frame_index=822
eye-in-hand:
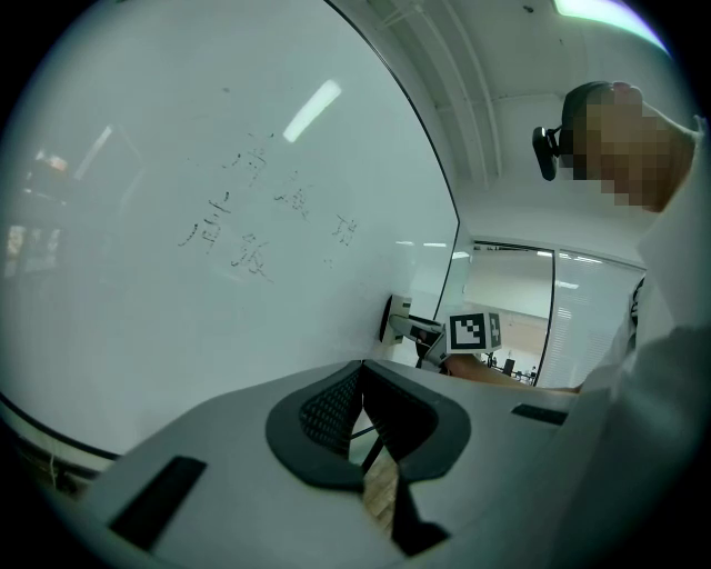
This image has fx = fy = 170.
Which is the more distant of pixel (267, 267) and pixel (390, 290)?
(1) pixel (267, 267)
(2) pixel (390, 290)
(2)
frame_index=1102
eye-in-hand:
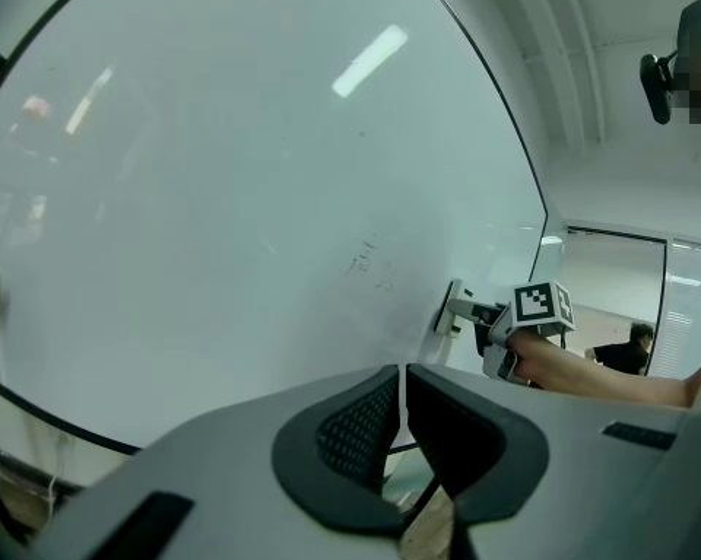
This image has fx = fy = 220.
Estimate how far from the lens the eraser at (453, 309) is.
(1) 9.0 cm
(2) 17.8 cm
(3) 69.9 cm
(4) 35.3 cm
(4)
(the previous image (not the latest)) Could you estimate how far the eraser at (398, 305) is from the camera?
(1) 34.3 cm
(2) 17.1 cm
(1)
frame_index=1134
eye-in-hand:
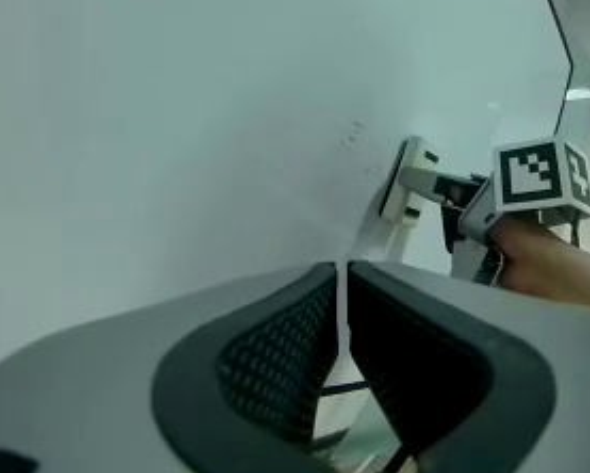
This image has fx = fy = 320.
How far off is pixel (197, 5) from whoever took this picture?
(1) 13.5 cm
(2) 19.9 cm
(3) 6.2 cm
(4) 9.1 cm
(2)
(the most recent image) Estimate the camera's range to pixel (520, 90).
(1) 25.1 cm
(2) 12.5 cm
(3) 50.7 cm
(3)
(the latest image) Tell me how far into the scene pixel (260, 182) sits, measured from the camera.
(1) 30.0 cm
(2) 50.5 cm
(1)
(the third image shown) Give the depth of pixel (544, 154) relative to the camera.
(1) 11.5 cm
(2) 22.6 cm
(2)
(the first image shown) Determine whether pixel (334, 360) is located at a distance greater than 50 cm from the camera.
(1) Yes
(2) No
(2)
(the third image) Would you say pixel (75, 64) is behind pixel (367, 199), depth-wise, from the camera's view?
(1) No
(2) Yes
(1)
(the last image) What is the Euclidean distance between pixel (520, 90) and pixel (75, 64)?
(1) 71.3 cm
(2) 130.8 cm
(1)
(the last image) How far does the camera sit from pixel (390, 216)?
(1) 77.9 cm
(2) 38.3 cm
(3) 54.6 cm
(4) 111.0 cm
(2)
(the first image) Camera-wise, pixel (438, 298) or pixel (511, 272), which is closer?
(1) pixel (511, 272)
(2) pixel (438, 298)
(2)
